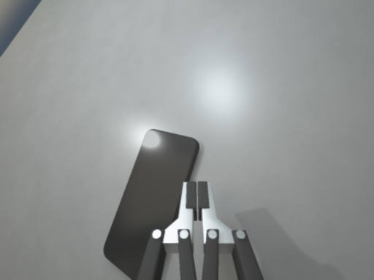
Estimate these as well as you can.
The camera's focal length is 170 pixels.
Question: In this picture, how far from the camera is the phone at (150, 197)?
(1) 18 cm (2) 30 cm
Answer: (1) 18 cm

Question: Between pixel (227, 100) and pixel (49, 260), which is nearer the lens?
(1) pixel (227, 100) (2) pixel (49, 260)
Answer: (1) pixel (227, 100)

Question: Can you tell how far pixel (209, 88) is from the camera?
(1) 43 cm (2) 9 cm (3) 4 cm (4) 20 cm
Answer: (4) 20 cm

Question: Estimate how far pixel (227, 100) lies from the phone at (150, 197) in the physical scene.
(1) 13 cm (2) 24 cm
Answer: (1) 13 cm

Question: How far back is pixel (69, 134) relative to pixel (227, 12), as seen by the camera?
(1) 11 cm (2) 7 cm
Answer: (2) 7 cm

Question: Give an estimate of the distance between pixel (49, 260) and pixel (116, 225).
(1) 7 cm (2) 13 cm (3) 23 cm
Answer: (2) 13 cm

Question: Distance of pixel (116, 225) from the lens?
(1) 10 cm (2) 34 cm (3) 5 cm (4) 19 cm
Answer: (4) 19 cm

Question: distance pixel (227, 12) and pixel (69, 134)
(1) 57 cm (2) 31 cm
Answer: (2) 31 cm

